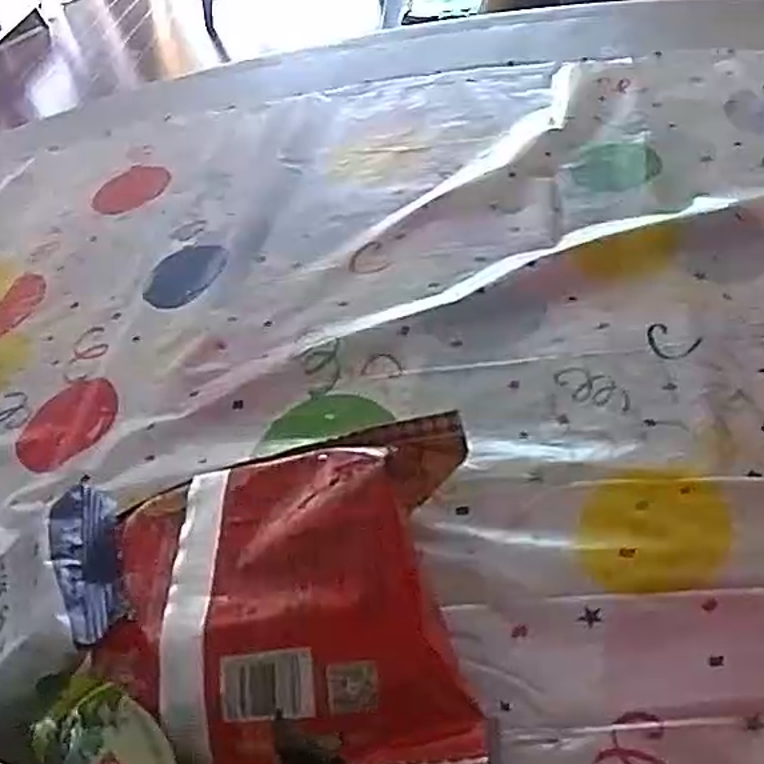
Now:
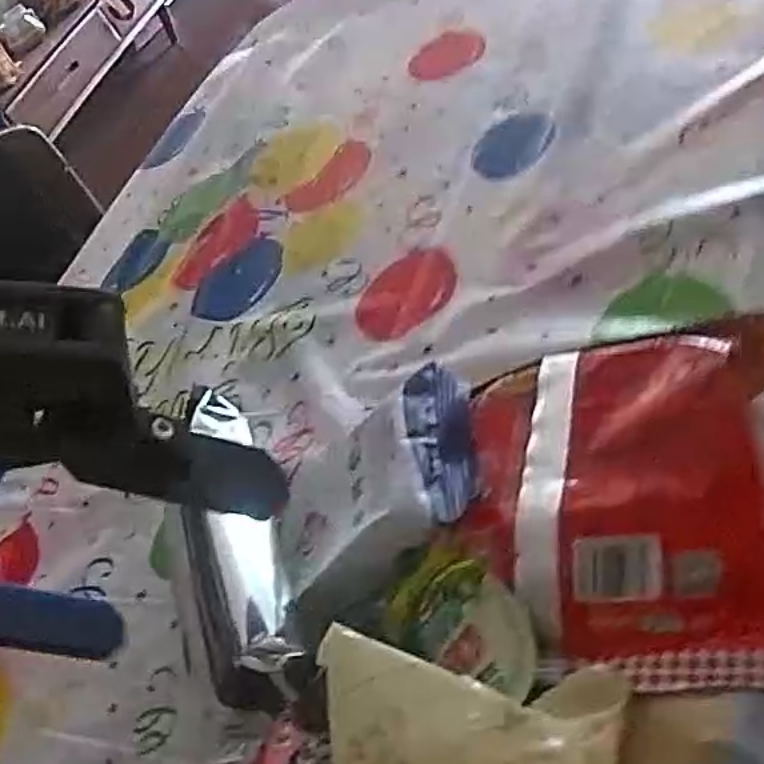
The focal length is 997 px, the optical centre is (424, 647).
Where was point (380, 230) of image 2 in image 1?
[48, 361]
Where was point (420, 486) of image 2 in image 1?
[61, 608]
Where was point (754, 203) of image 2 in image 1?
[422, 320]
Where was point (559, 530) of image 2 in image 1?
[204, 648]
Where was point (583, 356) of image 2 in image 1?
[234, 472]
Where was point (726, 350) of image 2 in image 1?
[382, 456]
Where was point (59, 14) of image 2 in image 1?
out of view
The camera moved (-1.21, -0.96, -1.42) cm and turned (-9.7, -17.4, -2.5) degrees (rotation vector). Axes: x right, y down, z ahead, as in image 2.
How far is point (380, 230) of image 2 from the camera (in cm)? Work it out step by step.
In image 1: (48, 361)
Lens distortion: too large to triangulate
Depth by eye ≈ 36.6 cm
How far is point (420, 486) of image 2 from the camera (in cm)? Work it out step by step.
In image 1: (61, 608)
Lens distortion: too large to triangulate
Depth by eye ≈ 23.5 cm
